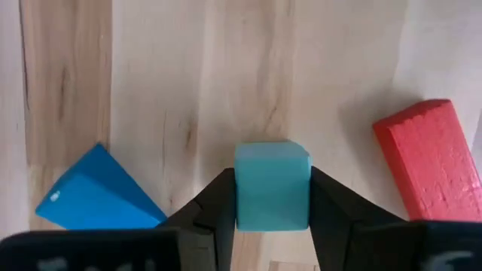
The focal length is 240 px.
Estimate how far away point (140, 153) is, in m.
0.124
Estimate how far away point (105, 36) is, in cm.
11.5
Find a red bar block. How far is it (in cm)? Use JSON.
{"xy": [419, 134], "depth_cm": 10.4}
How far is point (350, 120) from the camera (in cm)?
11.9
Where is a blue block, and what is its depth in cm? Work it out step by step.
Pixel: (272, 162)
Edges: (236, 187), (308, 185)
Apparent size = √((308 - 236)² + (187 - 185)²) = 72 px
Actual size ≈ 2.7 cm
Distance from the camera = focal length × actual size / apparent size = 240 × 2.7 / 72 = 9.0 cm
